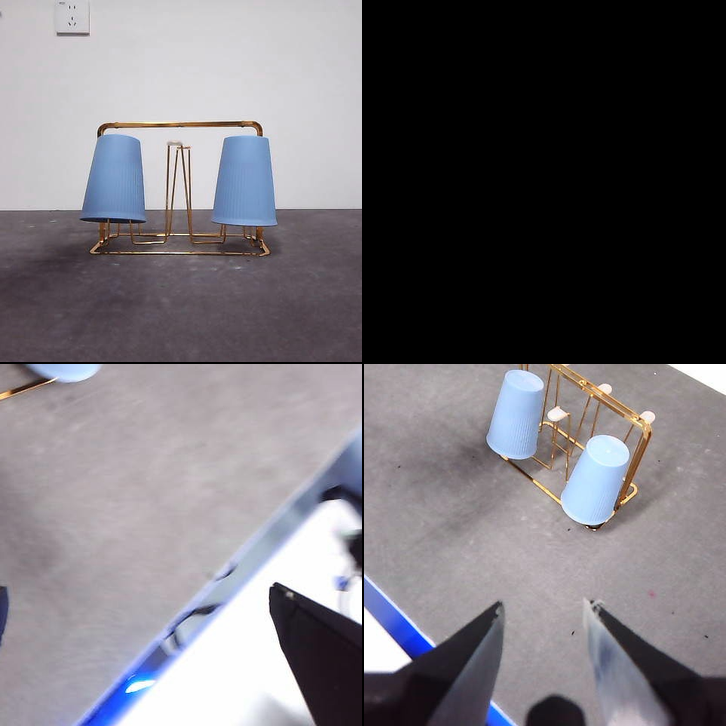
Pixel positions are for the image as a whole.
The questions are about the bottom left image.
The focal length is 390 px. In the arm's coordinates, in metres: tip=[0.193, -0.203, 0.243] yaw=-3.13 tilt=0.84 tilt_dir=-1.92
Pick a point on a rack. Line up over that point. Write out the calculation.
Rack: at (2, 395)
Spot straight below the gripper: (35, 655)
Offset right in the image ≈ -0.059 m
Offset up in the image ≈ 0.244 m
Image right, in the arm's axes = (cos(yaw), sin(yaw)) = (cos(-3.13), sin(-3.13)) = (-1.000, -0.012)
Image up, in the arm's axes = (-sin(yaw), cos(yaw)) = (0.012, -1.000)
Move = offset right × image right + offset up × image up = -0.059 × (-1.000, -0.012) + 0.244 × (0.012, -1.000) = (0.062, -0.243) m
Target = tip + move = (0.193, -0.203) + (0.062, -0.243) = (0.255, -0.446) m
Length of the move = √(0.062² + (-0.243)²) = 0.251 m
Lined up already (within 0.02 m)? 0.251 ≥ 0.02, so no
